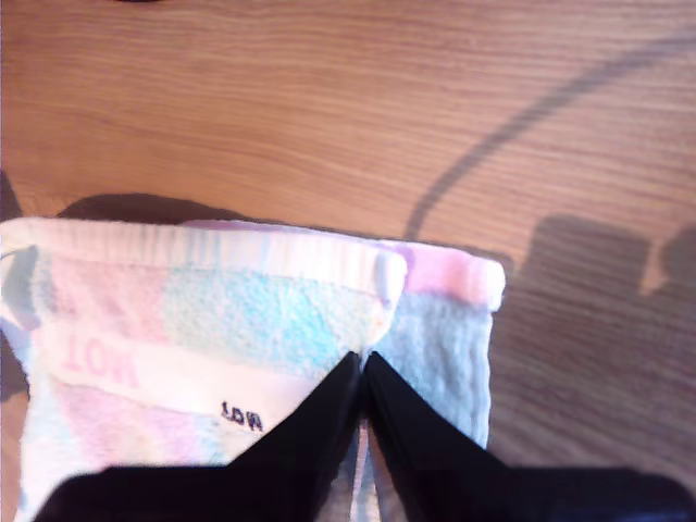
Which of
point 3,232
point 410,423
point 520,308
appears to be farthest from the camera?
point 3,232

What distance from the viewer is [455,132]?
0.396ft

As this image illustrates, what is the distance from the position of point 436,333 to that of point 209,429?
0.093 meters

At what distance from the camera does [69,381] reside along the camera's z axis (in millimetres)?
212

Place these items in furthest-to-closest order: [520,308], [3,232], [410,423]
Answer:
[3,232] → [520,308] → [410,423]

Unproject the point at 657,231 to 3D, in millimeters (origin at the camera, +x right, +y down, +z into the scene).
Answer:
(60, -6, 98)

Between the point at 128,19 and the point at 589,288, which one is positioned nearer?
the point at 589,288

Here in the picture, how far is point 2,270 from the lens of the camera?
0.218 m

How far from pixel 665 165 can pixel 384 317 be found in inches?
2.80

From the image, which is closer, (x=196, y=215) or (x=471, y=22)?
(x=471, y=22)

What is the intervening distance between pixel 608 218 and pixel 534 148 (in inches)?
0.86

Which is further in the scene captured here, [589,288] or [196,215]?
[196,215]

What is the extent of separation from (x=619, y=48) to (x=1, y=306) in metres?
0.253

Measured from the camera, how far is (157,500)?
0.053m

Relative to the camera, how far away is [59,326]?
0.210 m

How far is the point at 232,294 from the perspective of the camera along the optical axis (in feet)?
0.518

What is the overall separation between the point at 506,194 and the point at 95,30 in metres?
0.194

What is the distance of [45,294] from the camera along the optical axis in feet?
0.694

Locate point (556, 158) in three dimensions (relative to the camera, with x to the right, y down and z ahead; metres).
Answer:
(0.044, -0.023, 0.108)

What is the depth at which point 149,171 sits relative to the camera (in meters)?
0.197

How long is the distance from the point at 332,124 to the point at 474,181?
0.154 ft

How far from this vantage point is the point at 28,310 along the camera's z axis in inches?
8.56

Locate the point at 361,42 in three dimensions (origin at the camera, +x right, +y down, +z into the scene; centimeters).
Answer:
(0.2, -6.0, 13.4)
